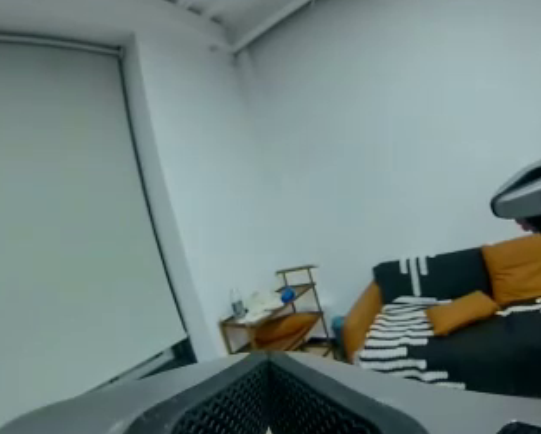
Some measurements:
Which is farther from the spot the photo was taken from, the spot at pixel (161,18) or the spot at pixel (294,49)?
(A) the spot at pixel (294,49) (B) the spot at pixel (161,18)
(A)
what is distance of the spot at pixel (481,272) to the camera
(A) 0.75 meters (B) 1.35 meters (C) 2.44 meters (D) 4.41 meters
(B)
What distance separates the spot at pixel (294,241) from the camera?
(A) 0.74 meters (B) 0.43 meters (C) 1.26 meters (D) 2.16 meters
(D)
